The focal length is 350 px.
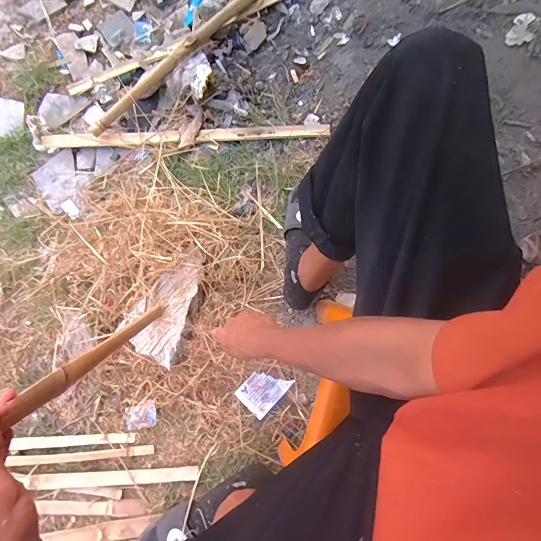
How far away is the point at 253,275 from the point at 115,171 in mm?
417

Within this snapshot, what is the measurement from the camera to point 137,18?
0.934 metres

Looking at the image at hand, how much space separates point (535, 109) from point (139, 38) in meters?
0.990

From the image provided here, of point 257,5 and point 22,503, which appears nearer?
point 22,503

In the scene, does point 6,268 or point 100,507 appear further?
point 6,268

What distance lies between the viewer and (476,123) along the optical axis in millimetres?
333

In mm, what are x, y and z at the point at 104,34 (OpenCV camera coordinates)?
(-436, -618, 924)

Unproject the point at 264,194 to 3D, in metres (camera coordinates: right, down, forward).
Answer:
(-0.012, -0.170, 0.790)

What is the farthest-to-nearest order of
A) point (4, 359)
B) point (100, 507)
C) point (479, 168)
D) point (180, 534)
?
point (4, 359), point (100, 507), point (180, 534), point (479, 168)

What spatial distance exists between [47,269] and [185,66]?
1.884 ft

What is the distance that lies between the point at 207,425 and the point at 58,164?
0.685 metres

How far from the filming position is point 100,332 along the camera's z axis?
0.702m

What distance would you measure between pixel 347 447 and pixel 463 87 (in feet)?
1.213

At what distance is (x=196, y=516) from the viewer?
0.588 meters

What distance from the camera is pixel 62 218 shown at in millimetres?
810

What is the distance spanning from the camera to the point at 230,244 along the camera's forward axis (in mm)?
716

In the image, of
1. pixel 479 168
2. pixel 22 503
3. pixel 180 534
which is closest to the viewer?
pixel 22 503

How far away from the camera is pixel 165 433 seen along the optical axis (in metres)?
0.693

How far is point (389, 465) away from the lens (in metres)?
0.298

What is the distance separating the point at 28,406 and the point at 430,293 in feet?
1.309

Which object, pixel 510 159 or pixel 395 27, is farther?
pixel 395 27

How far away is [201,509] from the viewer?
23.14 inches

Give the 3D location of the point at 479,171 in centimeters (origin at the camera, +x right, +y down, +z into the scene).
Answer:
(20.2, -9.5, 34.0)
